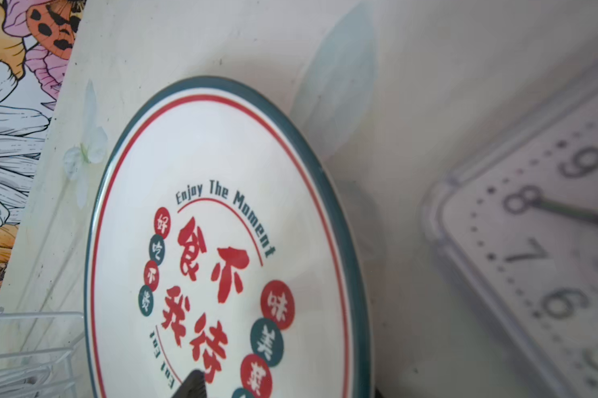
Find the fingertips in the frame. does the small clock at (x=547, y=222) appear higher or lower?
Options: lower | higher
higher
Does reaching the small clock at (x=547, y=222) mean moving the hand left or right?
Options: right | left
right
